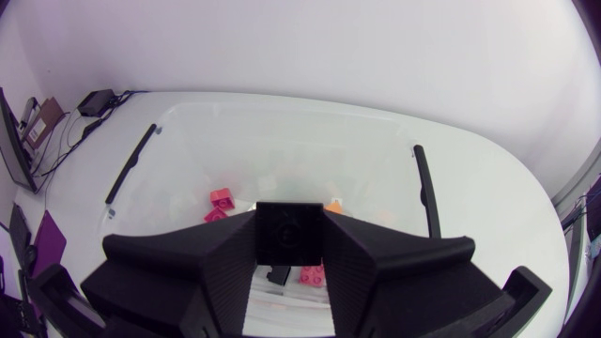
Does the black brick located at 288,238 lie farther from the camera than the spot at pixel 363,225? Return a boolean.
true
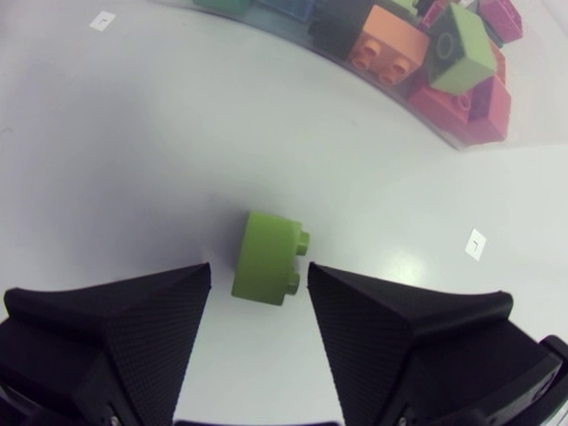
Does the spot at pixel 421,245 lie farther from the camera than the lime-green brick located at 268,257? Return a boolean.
true
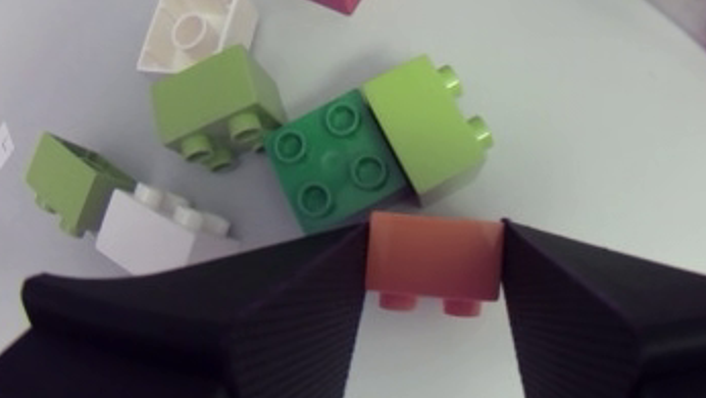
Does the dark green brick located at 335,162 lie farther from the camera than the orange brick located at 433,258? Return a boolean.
true
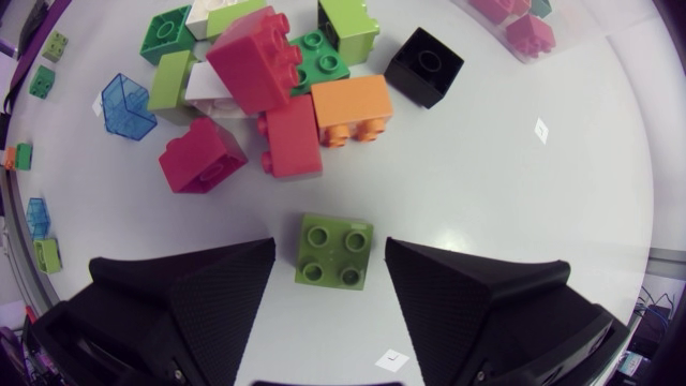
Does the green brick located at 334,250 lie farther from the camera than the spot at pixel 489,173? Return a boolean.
false
